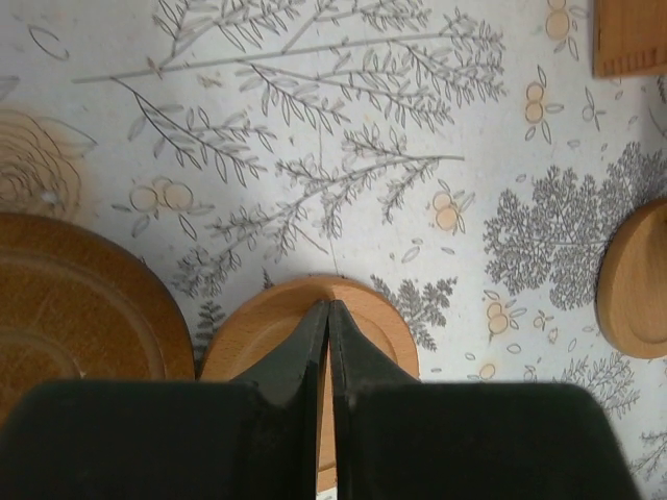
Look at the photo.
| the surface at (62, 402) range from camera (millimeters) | 32 |
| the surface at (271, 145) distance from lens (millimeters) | 140 |
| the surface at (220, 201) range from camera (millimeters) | 138 |
